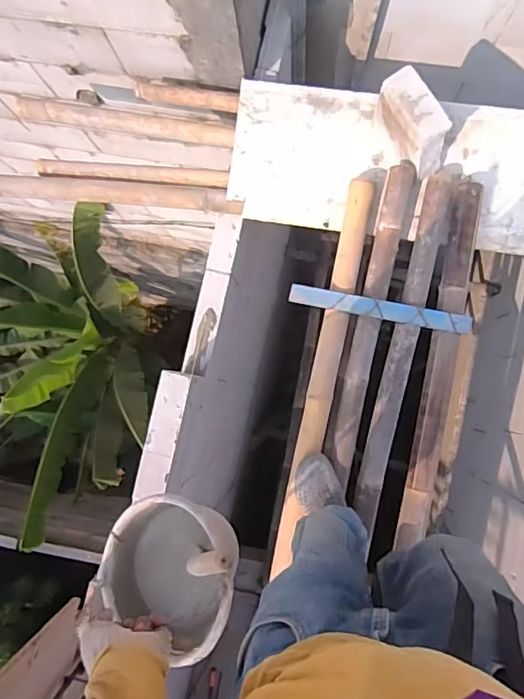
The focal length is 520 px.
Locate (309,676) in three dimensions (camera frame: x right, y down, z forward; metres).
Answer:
(0.041, 0.285, 0.449)

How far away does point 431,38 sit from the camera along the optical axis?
5.334ft

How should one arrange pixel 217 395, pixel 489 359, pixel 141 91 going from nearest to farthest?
1. pixel 141 91
2. pixel 217 395
3. pixel 489 359

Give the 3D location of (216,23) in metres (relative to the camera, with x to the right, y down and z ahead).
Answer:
(-0.104, -0.743, 1.175)

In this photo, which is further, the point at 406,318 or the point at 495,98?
the point at 495,98

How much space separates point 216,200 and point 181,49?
378mm

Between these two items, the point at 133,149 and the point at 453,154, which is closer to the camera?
the point at 453,154

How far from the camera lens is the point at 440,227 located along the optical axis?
126.3 centimetres

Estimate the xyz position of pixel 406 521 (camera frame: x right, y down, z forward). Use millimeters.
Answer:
(352, 418, 1255)

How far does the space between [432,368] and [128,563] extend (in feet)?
2.675

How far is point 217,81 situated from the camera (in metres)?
1.392

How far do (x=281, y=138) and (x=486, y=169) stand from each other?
1.761ft

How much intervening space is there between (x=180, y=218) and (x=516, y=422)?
1833 millimetres

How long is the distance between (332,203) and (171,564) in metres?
0.936

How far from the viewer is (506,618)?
23.23 inches

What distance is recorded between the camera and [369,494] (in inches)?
50.32

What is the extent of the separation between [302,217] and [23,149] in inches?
56.69

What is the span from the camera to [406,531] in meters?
1.252

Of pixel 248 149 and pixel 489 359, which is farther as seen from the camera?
pixel 489 359

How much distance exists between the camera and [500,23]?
1501 millimetres

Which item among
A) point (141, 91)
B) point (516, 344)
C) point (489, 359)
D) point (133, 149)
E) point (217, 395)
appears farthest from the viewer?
point (489, 359)

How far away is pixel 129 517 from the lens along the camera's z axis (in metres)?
0.847

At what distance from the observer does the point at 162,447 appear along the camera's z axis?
121.1 cm
